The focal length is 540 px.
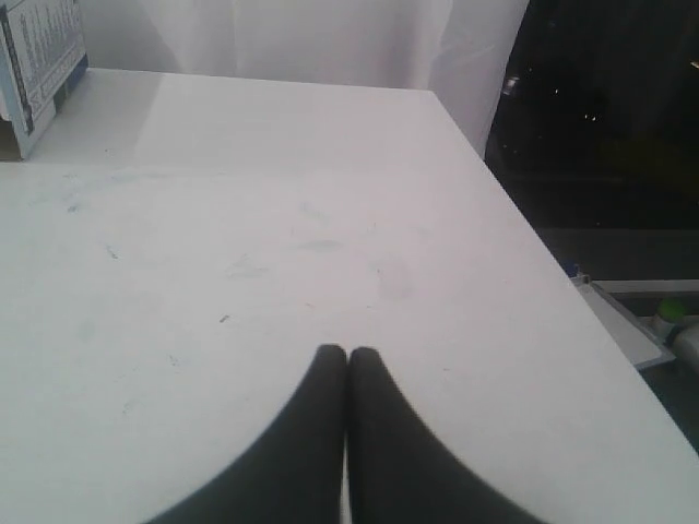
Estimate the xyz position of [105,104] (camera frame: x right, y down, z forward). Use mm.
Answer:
(-265, -147, 594)

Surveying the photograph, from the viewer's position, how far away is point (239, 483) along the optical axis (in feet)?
0.218

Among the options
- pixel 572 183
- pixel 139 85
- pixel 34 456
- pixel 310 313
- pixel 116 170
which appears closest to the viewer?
pixel 34 456

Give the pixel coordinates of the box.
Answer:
[38, 66]

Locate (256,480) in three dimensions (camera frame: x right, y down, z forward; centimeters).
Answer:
(-1.1, 3.0, 6.7)

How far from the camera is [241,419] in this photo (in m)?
0.285

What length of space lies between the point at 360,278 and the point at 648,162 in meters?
1.228

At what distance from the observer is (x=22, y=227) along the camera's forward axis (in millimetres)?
400

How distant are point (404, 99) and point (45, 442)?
0.559 m

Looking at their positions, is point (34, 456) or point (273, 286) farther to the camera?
point (273, 286)

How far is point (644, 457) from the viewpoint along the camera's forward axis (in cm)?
28.7

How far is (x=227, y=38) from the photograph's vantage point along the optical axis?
0.732 m

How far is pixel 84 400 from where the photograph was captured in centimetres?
28.6

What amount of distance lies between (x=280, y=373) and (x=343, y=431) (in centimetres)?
22.6

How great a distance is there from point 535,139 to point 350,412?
4.338ft

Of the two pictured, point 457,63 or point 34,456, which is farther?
point 457,63

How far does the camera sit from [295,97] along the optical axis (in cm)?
66.2

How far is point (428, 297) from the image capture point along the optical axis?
37.8 centimetres
